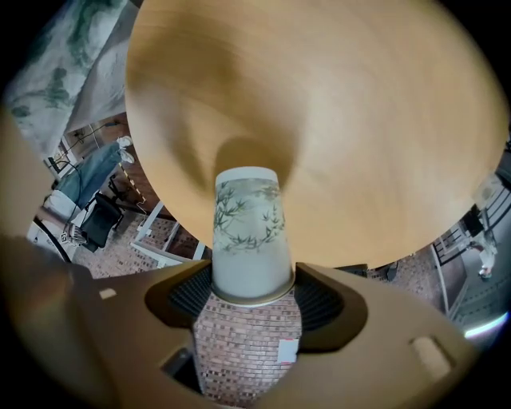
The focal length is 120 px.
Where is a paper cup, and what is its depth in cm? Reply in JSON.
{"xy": [252, 272], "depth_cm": 6.9}
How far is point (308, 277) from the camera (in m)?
0.065
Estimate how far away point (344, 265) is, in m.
0.334
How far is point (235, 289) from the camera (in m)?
0.067
